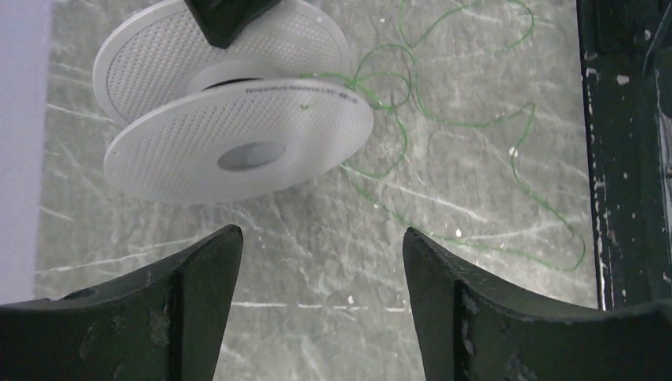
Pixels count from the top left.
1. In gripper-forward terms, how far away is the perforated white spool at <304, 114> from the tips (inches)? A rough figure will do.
4 inches
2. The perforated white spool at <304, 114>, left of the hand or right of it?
left
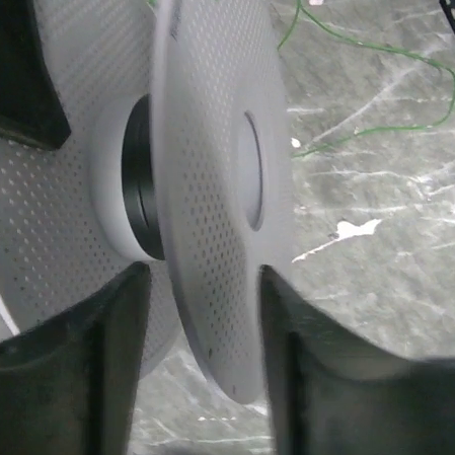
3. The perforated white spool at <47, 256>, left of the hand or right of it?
left
